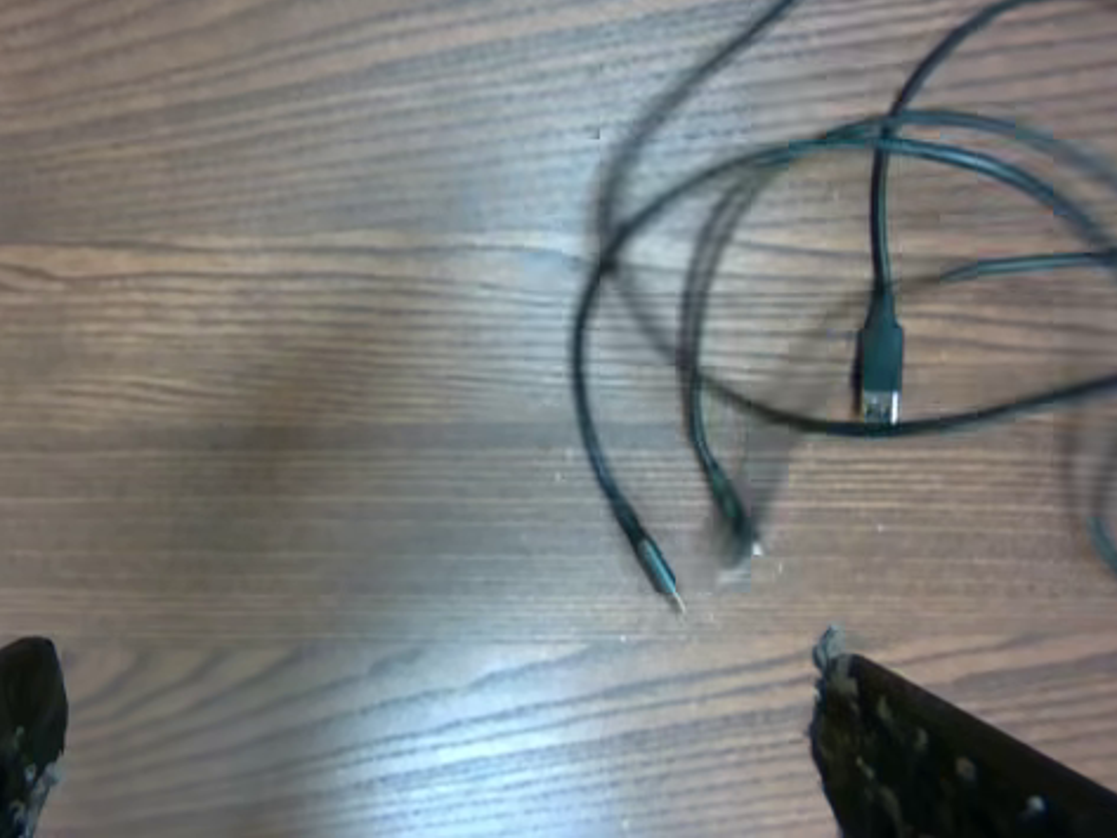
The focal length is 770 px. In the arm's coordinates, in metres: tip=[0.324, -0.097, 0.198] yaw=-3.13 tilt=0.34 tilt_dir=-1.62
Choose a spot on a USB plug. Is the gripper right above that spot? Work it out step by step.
USB plug: at (879, 378)
Where the gripper would land: (438, 439)
Gap right in the picture ~ 0.169 m
Gap up in the picture ~ 0.025 m
Picture right, in the arm's axes = (cos(yaw), sin(yaw)) = (cos(-3.13), sin(-3.13)) = (-1.000, -0.012)
Picture up, in the arm's axes = (-sin(yaw), cos(yaw)) = (0.012, -1.000)
Move = gap right * picture right + gap up * picture up = 0.169 * (-1.000, -0.012) + 0.025 * (0.012, -1.000) = (-0.169, -0.027) m
New position = tip + move = (0.324, -0.097) + (-0.169, -0.027) = (0.155, -0.124) m
Length of the move = sqrt((-0.169)**2 + (-0.027)**2) = 0.171 m
Lined up (within 0.02 m)? 0.171 >= 0.02, so no
